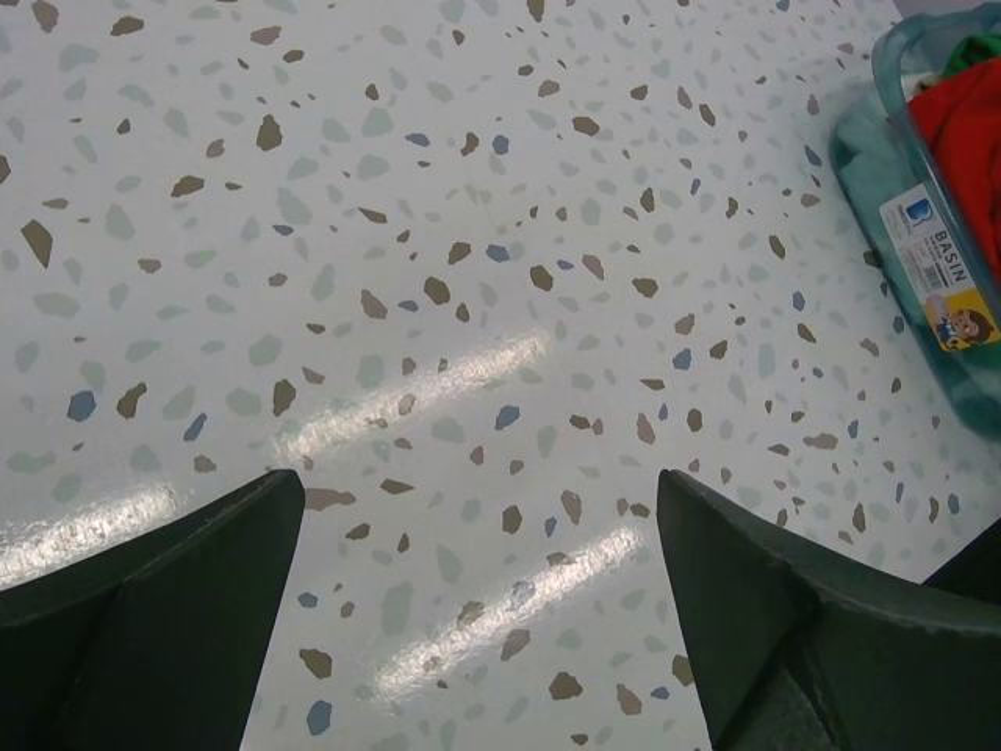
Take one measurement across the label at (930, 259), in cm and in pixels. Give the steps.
Real size ≈ 12.4 cm
Endpoints: (898, 197), (974, 346)
Size in the image = √((974 − 898)² + (346 − 197)²) = 167 px
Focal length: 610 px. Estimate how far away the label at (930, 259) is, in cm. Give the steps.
Distance = focal length × real size / size in the image = 610 × 12.4 / 167 = 45.3 cm
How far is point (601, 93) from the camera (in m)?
0.454
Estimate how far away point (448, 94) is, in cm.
41.2
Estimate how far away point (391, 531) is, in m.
0.334
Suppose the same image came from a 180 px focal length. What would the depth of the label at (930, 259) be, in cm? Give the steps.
Distance = focal length × real size / size in the image = 180 × 12.4 / 167 = 13.4 cm
